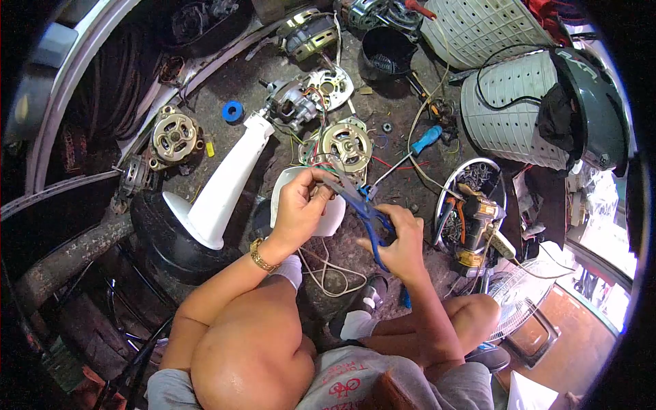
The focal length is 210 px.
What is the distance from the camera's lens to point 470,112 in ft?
1.34

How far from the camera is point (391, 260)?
1.030 feet

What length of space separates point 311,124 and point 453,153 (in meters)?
0.42

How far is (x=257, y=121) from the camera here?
1.326 feet

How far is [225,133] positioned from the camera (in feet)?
1.60

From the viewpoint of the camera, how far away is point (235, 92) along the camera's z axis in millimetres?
461

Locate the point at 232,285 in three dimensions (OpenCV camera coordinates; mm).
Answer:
(-129, 118, 278)

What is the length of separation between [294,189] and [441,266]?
612 mm

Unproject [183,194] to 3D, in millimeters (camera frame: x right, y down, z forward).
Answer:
(-392, -32, 516)

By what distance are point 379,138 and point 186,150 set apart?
1.528ft

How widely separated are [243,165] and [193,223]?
0.15 metres

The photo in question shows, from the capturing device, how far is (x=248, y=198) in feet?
1.78

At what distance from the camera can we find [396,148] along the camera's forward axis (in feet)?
1.66

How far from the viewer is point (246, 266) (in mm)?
289

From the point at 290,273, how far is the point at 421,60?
66.6 centimetres

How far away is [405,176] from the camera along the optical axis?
1.747 feet

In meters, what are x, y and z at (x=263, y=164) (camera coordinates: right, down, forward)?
(-0.144, -0.104, 0.517)

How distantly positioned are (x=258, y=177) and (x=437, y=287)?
70.7 centimetres
